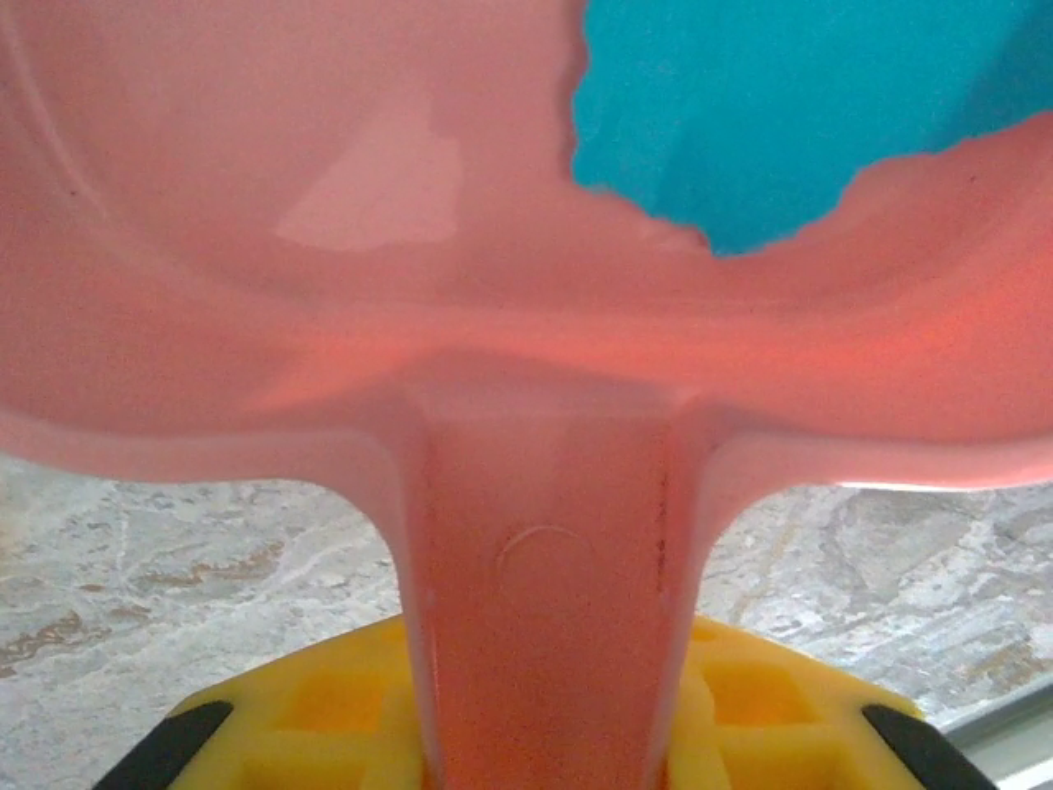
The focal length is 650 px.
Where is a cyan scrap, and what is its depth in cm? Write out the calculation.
Pixel: (774, 116)
Edge pixels: (575, 127), (1009, 127)
Size in the image = 1009 - 575 = 434 px
True size ≈ 5.1 cm
Distance = focal length * true size / size in the image = 650 * 5.1 / 434 = 7.6 cm
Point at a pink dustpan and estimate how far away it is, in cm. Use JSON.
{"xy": [329, 247], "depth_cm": 8.2}
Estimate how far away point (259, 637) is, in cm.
14.7
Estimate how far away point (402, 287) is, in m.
0.08
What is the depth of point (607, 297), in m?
0.08
